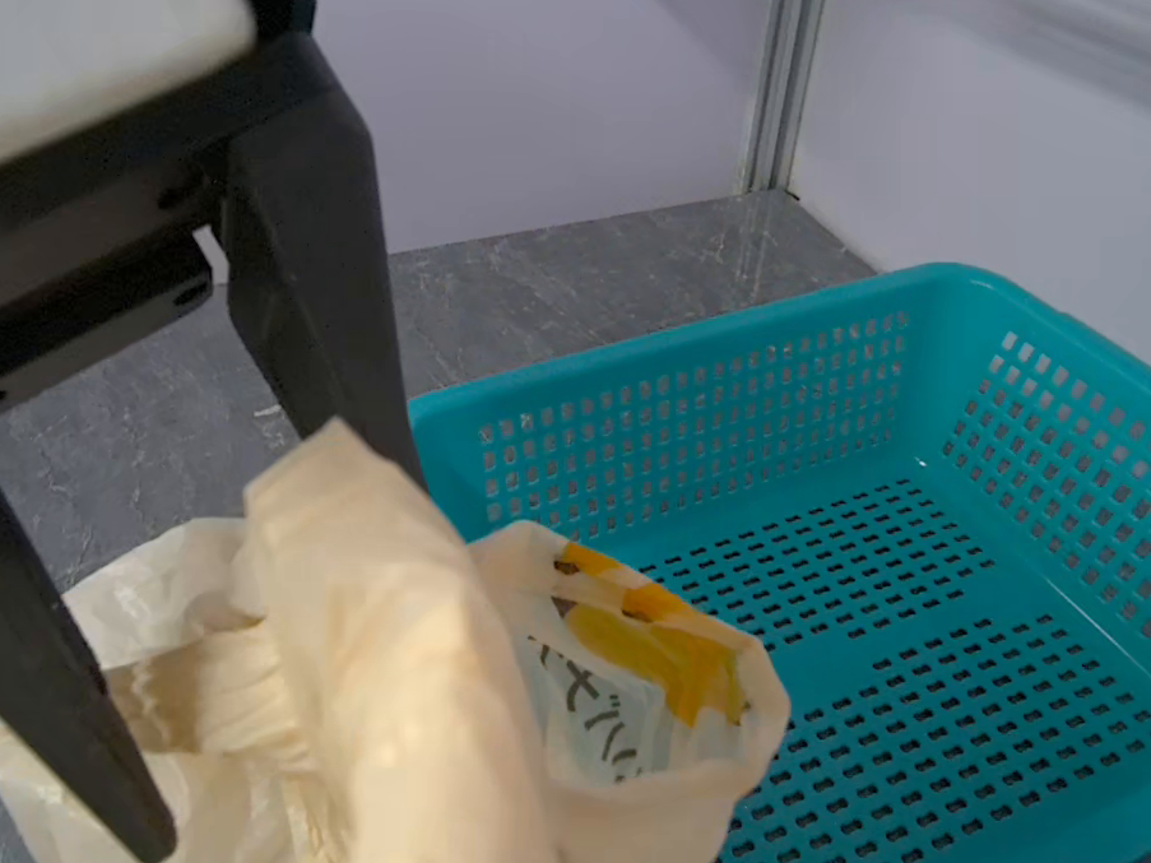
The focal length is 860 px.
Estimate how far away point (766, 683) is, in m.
0.163
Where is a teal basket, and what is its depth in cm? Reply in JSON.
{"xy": [1078, 618], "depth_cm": 42.4}
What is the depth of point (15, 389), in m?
0.145
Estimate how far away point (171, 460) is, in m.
0.530
